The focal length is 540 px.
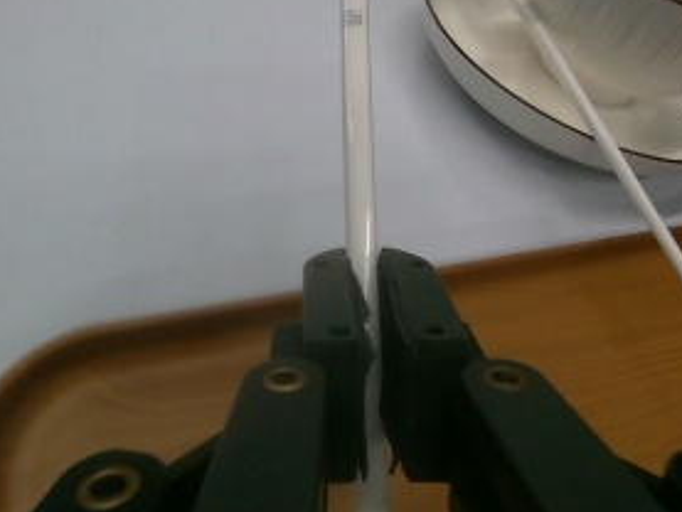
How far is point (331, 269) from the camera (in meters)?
0.095

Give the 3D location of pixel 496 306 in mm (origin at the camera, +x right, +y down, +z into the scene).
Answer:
(54, 18, 189)

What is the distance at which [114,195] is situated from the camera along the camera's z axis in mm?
179

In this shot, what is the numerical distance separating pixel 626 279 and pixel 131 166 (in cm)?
19.5

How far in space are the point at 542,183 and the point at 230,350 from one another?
168 millimetres

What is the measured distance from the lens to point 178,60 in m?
0.229

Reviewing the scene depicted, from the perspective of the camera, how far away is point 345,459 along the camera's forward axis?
78mm

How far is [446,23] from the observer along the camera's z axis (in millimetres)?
288

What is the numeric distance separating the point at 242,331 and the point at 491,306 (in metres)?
0.088

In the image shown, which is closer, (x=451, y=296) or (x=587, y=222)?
(x=451, y=296)

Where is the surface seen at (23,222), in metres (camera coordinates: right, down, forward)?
(-0.100, -0.010, 0.163)

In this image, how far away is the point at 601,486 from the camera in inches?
2.06

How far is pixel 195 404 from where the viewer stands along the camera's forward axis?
0.140 metres

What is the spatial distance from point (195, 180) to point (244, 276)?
4.4cm

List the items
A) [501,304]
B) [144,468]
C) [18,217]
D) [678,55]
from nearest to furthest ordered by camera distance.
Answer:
[144,468] < [18,217] < [501,304] < [678,55]

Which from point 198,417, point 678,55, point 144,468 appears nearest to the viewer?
point 144,468

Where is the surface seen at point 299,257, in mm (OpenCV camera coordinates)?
(-15, 0, 185)

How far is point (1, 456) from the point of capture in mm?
119

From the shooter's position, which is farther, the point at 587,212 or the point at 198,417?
the point at 587,212

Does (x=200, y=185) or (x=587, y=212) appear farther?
(x=587, y=212)

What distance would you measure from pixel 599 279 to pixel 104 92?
0.207 meters

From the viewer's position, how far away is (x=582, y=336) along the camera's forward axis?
0.632 ft

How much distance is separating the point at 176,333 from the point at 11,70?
5.30 inches
